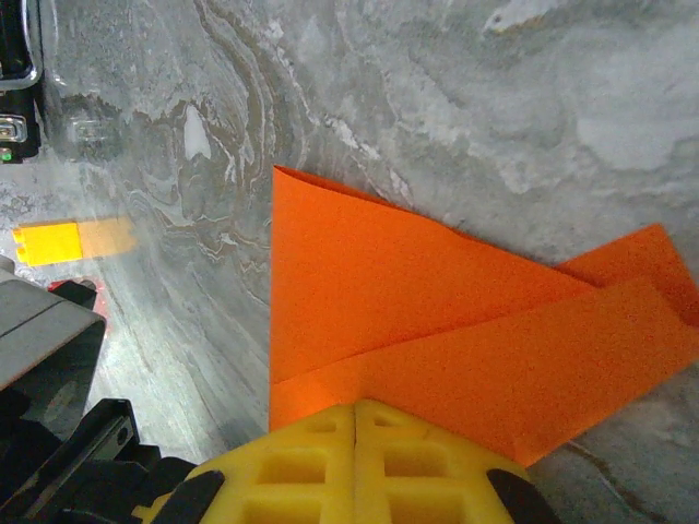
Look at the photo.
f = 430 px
Seen from the camera, the surface at (378,57) lies at a depth of 7.6 cm.
Seen from the camera, the surface at (374,42) lies at a depth of 7.6 cm.
Seen from the camera, the surface at (517,109) lies at a depth of 5.8 cm.
